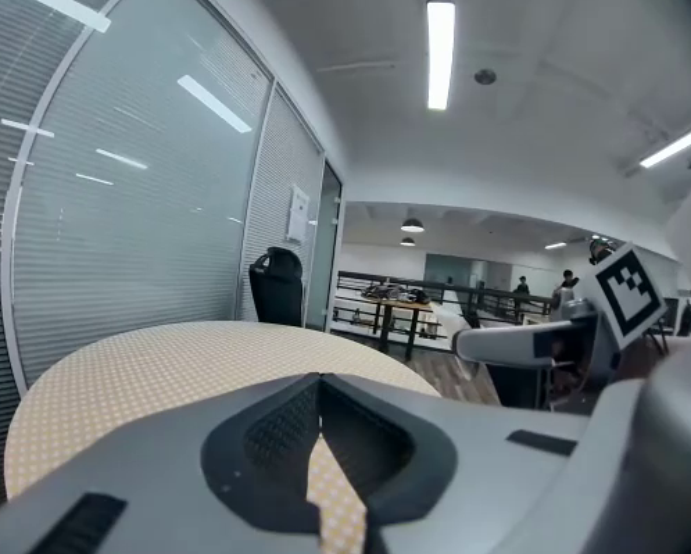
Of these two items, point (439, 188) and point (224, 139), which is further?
point (439, 188)

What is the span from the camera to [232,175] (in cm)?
97.4

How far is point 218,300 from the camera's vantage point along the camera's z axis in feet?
3.318

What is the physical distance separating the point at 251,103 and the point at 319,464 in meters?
1.630

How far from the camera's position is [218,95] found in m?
0.743

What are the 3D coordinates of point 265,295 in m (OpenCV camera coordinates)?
(-0.432, 0.101, 1.085)

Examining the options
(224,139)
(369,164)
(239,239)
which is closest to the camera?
(224,139)

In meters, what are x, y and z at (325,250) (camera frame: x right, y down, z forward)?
(-0.277, -0.369, 2.907)

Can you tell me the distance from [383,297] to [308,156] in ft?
5.528

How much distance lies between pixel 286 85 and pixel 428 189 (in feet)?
7.489

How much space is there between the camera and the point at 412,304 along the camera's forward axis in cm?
230.1

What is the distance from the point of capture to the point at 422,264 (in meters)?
4.828

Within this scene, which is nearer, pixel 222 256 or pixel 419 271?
pixel 222 256

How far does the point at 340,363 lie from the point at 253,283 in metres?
0.782

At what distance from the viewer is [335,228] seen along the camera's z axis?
306.7cm

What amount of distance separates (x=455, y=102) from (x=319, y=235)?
8.762ft

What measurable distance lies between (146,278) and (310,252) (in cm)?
161.0

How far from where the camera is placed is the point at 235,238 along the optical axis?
1080mm

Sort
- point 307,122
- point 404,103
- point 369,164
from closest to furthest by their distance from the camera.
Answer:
point 307,122, point 404,103, point 369,164

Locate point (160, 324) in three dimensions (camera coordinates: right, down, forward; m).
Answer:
(-0.774, 0.209, 0.675)

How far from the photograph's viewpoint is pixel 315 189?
2070 millimetres

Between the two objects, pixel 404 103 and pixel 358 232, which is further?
pixel 358 232

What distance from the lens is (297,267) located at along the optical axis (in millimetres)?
1011
